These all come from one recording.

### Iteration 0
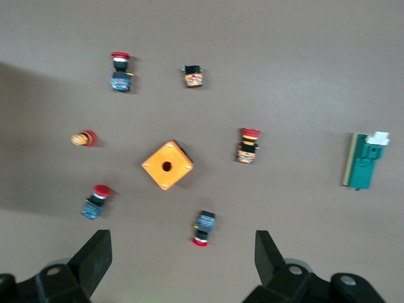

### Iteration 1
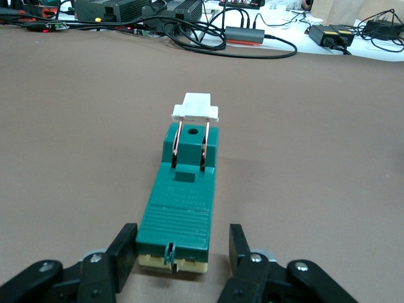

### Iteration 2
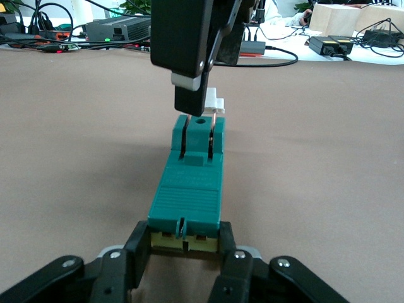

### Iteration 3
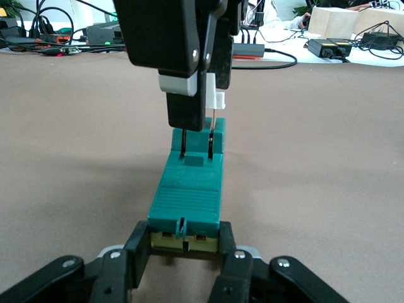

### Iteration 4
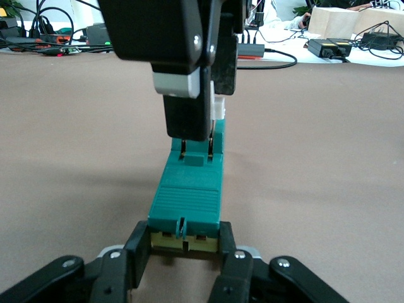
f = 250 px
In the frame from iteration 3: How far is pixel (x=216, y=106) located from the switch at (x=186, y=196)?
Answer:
6.6 centimetres
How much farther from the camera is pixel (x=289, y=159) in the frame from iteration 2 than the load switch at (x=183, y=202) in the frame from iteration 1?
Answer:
8.1 centimetres
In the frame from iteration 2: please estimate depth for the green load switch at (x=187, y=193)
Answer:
15.9 centimetres
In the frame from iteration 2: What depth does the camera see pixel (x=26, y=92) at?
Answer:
38.1 centimetres
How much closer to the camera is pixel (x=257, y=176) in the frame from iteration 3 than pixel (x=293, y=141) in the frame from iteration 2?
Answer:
5.0 centimetres
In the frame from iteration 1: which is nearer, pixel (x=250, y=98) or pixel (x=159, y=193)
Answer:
Pixel (x=159, y=193)
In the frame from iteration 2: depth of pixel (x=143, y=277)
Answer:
14.3 centimetres
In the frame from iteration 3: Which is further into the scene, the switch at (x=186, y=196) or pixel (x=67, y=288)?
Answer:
The switch at (x=186, y=196)
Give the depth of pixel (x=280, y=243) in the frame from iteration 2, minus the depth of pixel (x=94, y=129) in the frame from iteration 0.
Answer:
-40.0 centimetres
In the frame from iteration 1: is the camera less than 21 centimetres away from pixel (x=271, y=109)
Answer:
No
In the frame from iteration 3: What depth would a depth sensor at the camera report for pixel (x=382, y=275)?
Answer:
14.6 centimetres
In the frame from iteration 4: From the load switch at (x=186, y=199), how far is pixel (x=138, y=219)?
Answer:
4.9 centimetres
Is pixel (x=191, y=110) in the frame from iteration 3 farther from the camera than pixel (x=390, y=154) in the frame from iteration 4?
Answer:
No
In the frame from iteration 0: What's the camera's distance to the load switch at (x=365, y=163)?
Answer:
52.4 centimetres
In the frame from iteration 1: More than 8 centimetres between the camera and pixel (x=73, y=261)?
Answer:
Yes
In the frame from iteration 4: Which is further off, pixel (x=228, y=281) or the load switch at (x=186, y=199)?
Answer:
The load switch at (x=186, y=199)
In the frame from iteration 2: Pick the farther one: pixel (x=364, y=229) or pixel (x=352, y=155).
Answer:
Pixel (x=352, y=155)
